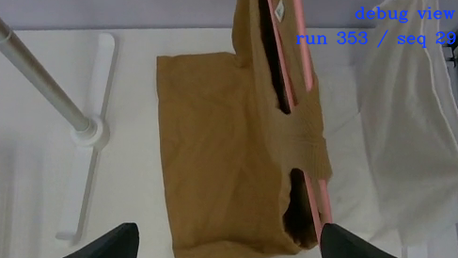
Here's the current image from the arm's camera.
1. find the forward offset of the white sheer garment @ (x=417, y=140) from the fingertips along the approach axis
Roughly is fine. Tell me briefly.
Roughly 22 cm ahead of the tips.
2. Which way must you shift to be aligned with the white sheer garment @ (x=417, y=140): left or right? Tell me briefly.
right
